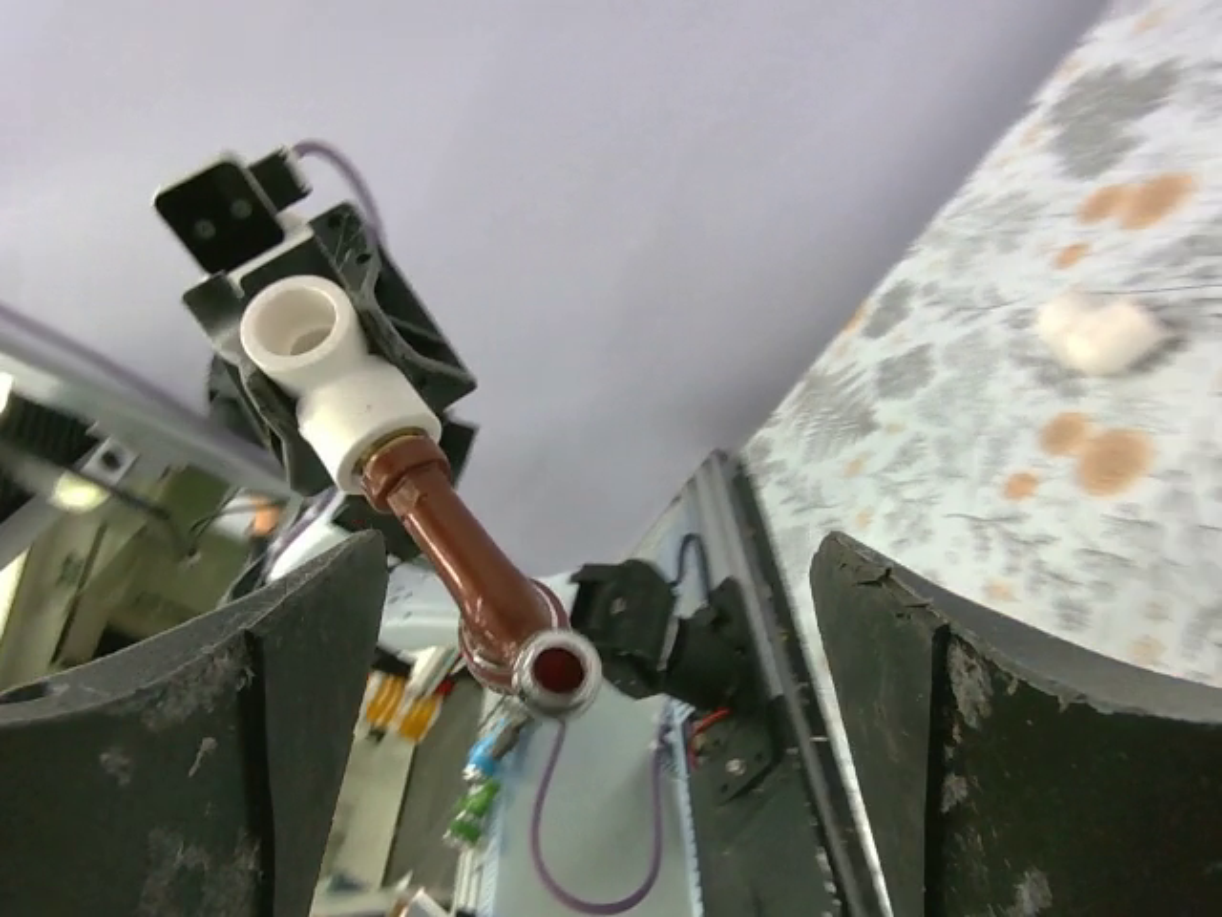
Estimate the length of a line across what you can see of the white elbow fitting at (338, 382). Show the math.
True size ≈ 6.0 cm
Edges: (269, 287), (379, 439)
Size in the image = √((379 − 269)² + (439 − 287)²) = 188 px
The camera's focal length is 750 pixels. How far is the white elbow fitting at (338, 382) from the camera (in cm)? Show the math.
Distance = focal length × true size / size in the image = 750 × 6.0 / 188 = 23.9 cm
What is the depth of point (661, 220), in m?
0.730
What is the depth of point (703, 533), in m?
0.782
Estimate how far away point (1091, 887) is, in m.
0.070
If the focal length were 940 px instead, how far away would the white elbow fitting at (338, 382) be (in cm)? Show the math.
Distance = focal length × true size / size in the image = 940 × 6.0 / 188 = 30.0 cm
